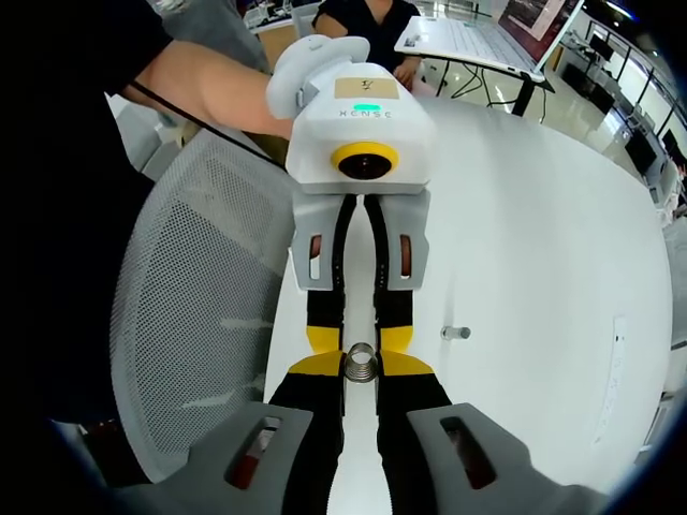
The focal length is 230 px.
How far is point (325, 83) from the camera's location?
7.4 centimetres

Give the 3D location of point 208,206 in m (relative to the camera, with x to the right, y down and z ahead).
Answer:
(-0.156, -0.048, 0.205)

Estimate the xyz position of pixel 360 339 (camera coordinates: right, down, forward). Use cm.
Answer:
(0.7, 9.8, 23.9)

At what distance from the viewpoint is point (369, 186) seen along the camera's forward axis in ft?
0.383

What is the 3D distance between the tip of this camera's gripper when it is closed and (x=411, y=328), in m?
0.034

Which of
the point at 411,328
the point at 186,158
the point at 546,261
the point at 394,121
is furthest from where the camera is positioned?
the point at 546,261

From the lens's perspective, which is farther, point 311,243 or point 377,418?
point 377,418

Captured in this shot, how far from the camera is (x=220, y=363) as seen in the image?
216 millimetres

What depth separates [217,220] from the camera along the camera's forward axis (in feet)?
0.708

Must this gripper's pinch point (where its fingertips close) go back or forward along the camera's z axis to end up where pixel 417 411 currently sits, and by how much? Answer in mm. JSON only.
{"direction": "back", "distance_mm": 71}

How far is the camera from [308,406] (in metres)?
0.061

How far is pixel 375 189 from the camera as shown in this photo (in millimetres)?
120

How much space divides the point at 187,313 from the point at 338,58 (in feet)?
0.849

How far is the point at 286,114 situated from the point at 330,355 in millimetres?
122

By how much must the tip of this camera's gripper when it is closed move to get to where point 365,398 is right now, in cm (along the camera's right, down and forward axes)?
(0.8, 10.1, 8.8)

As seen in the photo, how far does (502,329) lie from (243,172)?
363 millimetres

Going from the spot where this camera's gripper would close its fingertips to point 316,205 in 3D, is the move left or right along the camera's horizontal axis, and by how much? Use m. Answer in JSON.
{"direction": "left", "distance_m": 0.026}

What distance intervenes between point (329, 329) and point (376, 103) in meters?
0.119

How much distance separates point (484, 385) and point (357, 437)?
15.8 cm

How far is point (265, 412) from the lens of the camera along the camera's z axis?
53mm

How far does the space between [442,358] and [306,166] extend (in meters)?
0.234

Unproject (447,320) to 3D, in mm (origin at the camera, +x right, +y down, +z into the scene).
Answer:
(106, 78, 236)

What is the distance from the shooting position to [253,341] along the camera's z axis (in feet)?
0.845

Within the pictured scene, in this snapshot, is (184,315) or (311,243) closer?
(311,243)

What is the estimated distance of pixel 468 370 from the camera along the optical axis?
21.0 centimetres

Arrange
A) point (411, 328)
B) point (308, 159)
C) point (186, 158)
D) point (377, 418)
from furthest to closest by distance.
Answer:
point (377, 418), point (186, 158), point (411, 328), point (308, 159)

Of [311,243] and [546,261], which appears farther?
[546,261]
